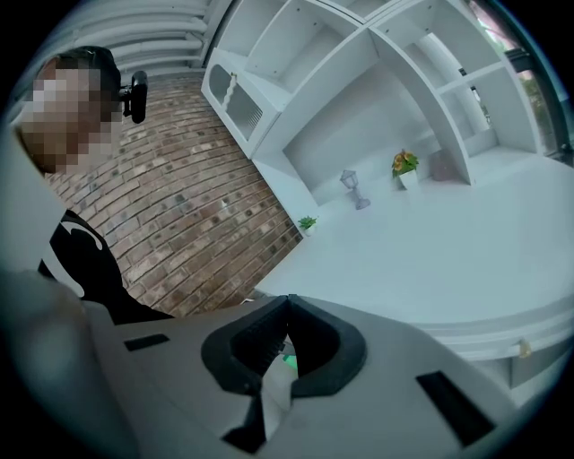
* **viewer distance to point (331,281):** 30 cm.
* **point (272,240) depth (from camera):** 76 cm.
* **closer: point (190,238) or point (234,136):** Point (190,238).
